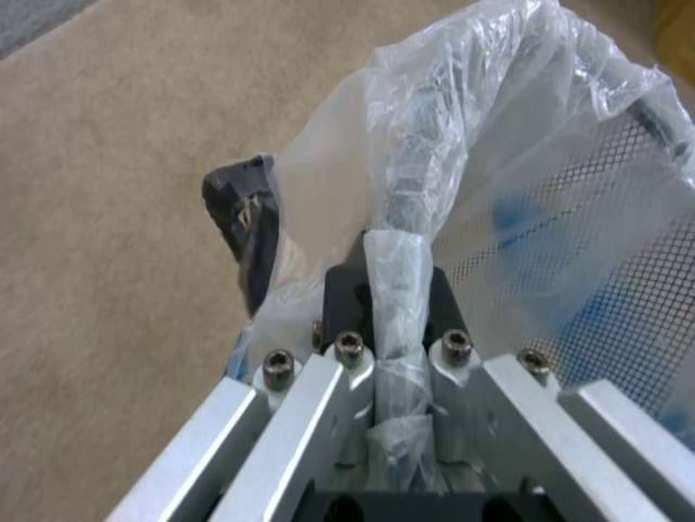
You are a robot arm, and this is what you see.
> Find the distance between the spot at x=672, y=341 and the camera. No need to be exact.
Its depth is about 19 centimeters.
> Report the depth difference of the spot at x=134, y=456 with respect to the spot at x=509, y=149. No need to be exact.
Something like 17 centimeters.
> camera to the spot at x=21, y=173 distance pls
No need to be exact.
Approximately 42 centimeters.
> Compute the depth of the spot at x=319, y=27 in camera coordinates. No need to be exact.
Roughly 71 centimeters.
> Which one is farther, camera-wise: the spot at x=255, y=485 or the spot at x=118, y=348?
I'd go with the spot at x=118, y=348.
> How far is it from the spot at x=255, y=485 over to the spot at x=319, y=27? No need to be exact.
roughly 75 centimeters
